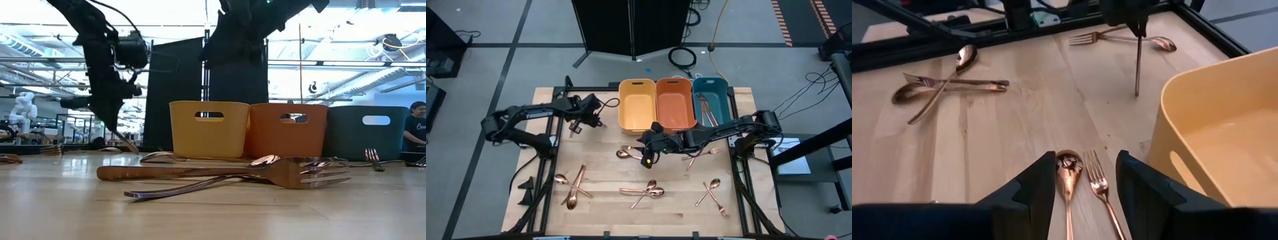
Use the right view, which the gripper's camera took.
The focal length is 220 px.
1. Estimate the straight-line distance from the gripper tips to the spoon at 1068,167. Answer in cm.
About 17.8 centimetres from the spoon at 1068,167.
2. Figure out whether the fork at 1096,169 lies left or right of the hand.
Hmm, right.
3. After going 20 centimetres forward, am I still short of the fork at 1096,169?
No.
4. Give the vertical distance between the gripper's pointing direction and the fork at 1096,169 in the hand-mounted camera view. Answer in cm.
10.3 centimetres down in the wrist view.
